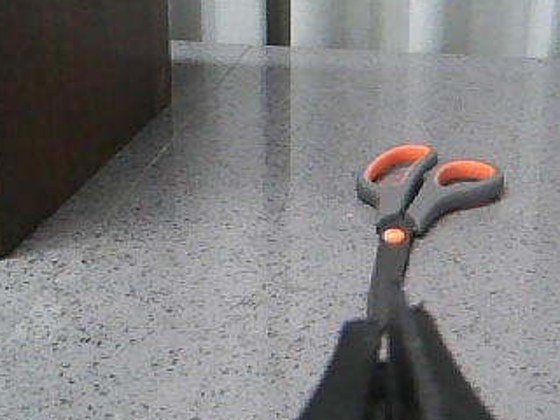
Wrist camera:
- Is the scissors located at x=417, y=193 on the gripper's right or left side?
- right
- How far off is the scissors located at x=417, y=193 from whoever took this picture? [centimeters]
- 46.1 cm from the camera.
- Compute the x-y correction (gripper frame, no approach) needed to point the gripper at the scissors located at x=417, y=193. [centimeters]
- You'd move 1.7 cm right and 11.5 cm down.
